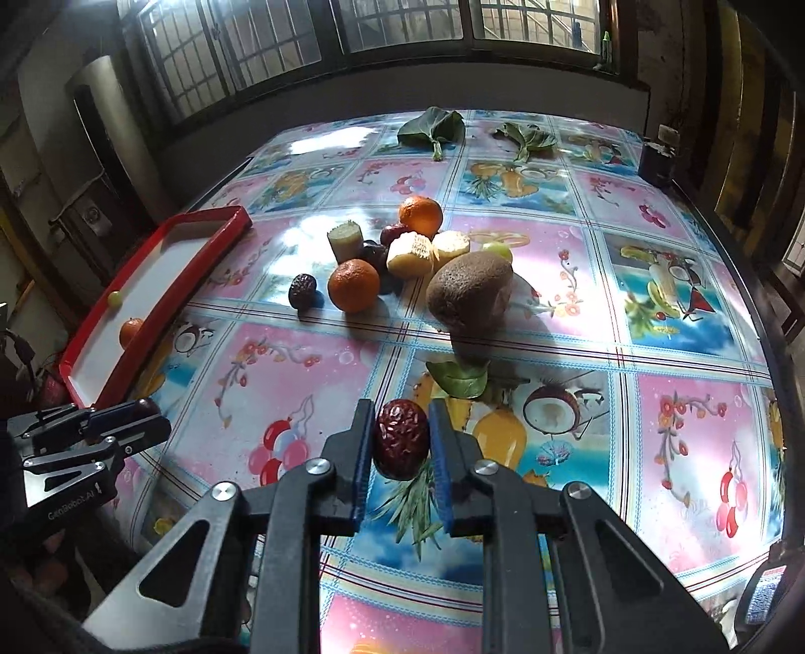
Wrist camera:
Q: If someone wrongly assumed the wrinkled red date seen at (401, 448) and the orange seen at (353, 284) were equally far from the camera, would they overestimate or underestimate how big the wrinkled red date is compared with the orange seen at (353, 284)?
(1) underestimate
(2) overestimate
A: 2
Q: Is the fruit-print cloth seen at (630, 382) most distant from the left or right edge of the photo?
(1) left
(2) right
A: 1
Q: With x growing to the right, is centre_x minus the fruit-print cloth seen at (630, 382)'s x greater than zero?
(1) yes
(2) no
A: 2
